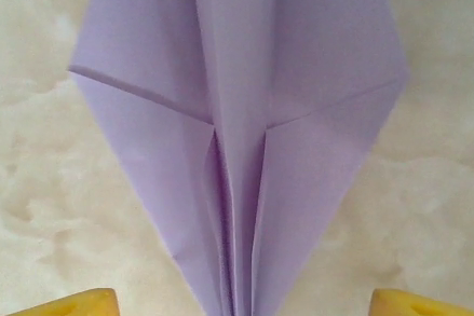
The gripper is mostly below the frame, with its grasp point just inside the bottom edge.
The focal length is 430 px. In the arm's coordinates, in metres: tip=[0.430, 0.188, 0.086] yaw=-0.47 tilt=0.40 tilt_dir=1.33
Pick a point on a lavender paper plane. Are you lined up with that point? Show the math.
Lavender paper plane: pixel (259, 153)
Going straight down, the gripper lands at: (260, 232)
Offset right in the image ~ 0.000 m
Offset up in the image ~ 0.029 m
Image right, in the arm's axes = (cos(yaw), sin(yaw)) = (cos(-0.47), sin(-0.47)) = (0.892, -0.453)
Image up, in the arm's axes = (-sin(yaw), cos(yaw)) = (0.453, 0.892)
Move = offset right * image right + offset up * image up = 0.000 * (0.892, -0.453) + 0.029 * (0.453, 0.892) = (0.013, 0.026) m
Target = tip + move = (0.430, 0.188) + (0.013, 0.026) = (0.443, 0.214) m
Distance to move = sqrt(0.013**2 + 0.026**2) = 0.029 m
Lined up (within 0.02 m)? 0.029 >= 0.02, so no
